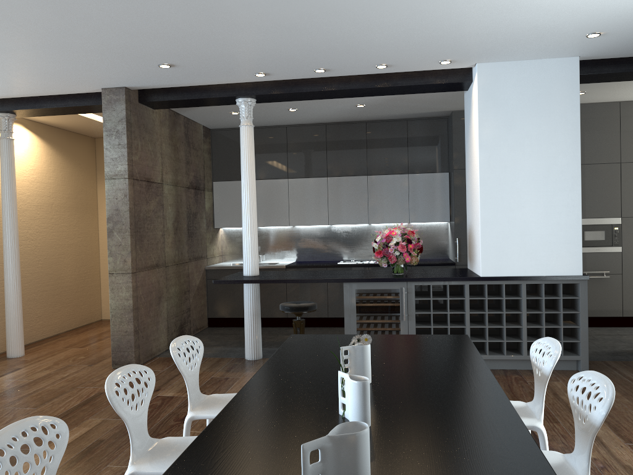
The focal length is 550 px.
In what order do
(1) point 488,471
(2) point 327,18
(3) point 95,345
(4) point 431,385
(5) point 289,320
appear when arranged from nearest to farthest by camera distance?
(1) point 488,471, (4) point 431,385, (2) point 327,18, (3) point 95,345, (5) point 289,320

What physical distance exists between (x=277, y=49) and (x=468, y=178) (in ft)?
8.64

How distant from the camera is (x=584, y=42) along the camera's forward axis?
4748 millimetres

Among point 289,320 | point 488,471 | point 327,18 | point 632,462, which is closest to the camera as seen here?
point 488,471

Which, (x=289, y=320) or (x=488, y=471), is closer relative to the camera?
(x=488, y=471)

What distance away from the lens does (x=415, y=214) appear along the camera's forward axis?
804 cm

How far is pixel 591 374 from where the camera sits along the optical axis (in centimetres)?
234

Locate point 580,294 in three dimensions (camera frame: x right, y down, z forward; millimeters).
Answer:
(2525, 548, 5251)

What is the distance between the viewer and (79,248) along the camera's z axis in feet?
27.8

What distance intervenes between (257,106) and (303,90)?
1.29m

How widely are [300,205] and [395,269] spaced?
284 cm

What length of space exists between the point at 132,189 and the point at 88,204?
10.8ft

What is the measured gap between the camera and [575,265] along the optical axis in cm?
521

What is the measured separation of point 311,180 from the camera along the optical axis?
824 cm

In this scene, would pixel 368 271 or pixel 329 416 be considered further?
pixel 368 271

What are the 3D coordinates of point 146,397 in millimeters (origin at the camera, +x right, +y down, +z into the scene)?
(-833, 784, 2680)

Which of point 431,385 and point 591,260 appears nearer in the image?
point 431,385

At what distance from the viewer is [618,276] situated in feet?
23.9

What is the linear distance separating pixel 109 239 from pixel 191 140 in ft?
7.54

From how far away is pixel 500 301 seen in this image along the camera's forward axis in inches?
218

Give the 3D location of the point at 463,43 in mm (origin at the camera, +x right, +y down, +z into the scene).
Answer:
(1252, -1652, 4674)

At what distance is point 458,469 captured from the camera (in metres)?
1.69

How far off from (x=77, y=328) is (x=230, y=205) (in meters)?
2.99
